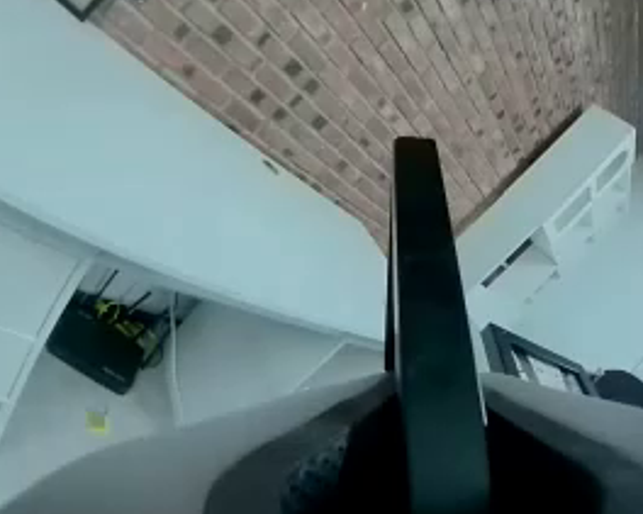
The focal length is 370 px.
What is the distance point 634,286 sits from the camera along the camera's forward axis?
195.6cm

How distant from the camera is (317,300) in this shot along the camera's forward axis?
65.5cm

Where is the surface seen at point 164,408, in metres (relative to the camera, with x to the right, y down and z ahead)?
(-0.484, 0.459, 1.125)

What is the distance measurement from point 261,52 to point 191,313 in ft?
2.688

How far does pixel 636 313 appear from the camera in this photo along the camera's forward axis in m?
1.917

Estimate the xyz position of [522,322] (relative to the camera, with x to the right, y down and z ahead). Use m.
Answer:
(1.341, 0.495, 2.283)

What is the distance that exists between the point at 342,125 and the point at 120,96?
66.5cm

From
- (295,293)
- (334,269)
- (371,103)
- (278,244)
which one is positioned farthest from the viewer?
(371,103)

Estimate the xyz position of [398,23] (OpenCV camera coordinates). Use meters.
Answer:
(0.192, -0.666, 0.904)

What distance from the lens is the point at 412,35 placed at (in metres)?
0.945

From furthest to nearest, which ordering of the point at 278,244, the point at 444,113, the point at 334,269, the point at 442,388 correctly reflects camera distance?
1. the point at 444,113
2. the point at 334,269
3. the point at 278,244
4. the point at 442,388

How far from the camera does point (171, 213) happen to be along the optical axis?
503mm

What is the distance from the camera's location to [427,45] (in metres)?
0.983

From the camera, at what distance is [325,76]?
0.963 metres

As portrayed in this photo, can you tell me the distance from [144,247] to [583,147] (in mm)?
1776

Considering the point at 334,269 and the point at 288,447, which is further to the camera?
the point at 334,269

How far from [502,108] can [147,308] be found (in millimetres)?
1483

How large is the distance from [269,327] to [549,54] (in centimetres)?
145.7

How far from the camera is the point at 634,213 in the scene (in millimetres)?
2055

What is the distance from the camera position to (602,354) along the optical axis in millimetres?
1988

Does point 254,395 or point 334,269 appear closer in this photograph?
point 334,269

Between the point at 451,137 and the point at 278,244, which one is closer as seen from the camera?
the point at 278,244

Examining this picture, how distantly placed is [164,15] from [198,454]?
0.922m
